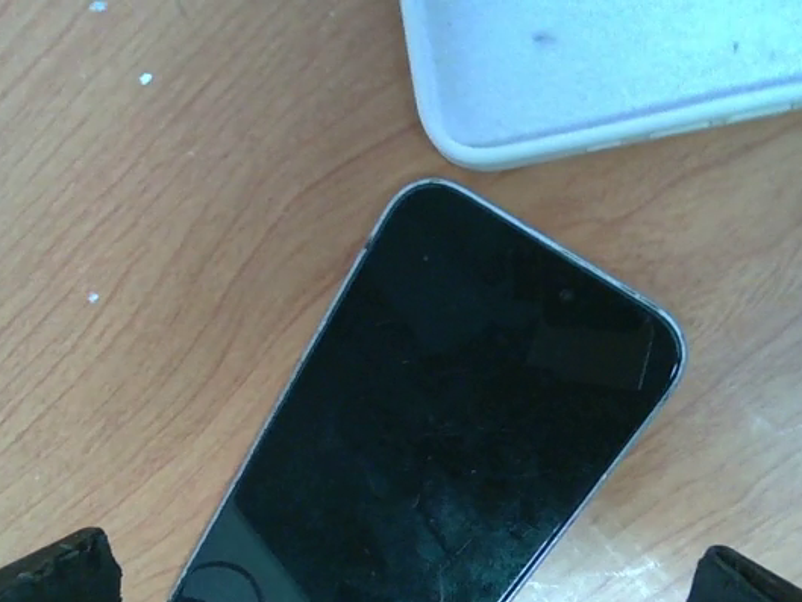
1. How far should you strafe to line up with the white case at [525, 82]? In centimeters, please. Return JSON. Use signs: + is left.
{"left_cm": -2.4}
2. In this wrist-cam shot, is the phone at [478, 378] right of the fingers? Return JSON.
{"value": true}
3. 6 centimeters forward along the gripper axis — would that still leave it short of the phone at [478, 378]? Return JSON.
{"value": false}
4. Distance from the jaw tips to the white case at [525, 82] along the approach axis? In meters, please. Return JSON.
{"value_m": 0.069}
